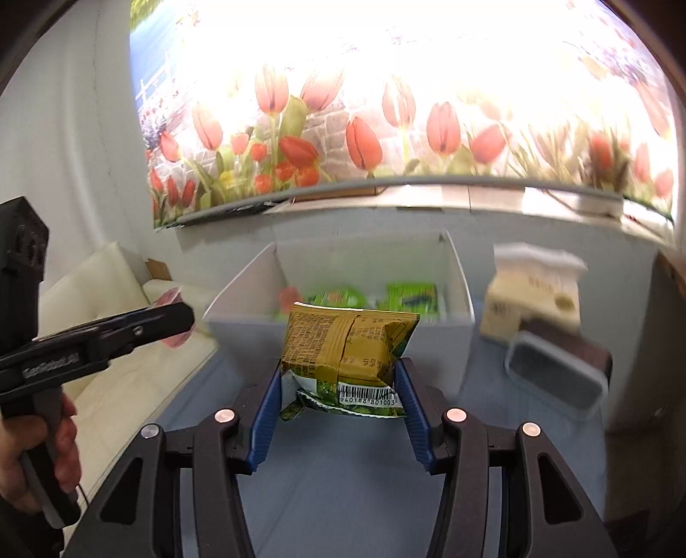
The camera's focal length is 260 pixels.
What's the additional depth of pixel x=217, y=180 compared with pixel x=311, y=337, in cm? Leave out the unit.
43.1
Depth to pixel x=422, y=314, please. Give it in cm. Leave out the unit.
34.6
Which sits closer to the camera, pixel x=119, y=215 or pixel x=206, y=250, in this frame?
pixel x=206, y=250
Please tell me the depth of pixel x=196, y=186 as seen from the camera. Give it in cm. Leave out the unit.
58.5
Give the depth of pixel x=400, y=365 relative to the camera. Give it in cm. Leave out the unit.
11.0
